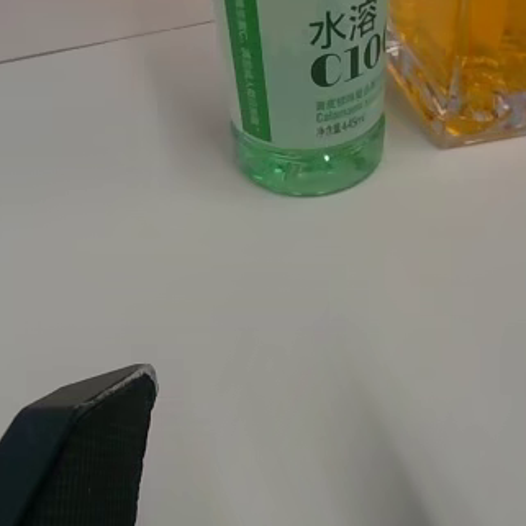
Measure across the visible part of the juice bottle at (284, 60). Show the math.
True span ≈ 5.3 cm
Edge pixels: (228, 60), (384, 60)
Span in pixels = 384 - 228 = 156 px
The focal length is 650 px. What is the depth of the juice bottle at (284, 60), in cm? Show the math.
Depth = focal length · true span / span in pixels = 650 · 5.3 / 156 = 22.1 cm
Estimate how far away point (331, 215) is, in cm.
24.7
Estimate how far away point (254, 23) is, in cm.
20.2
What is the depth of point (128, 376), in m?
0.092
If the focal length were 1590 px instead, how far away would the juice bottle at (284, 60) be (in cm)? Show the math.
Depth = focal length · true span / span in pixels = 1590 · 5.3 / 156 = 54.0 cm
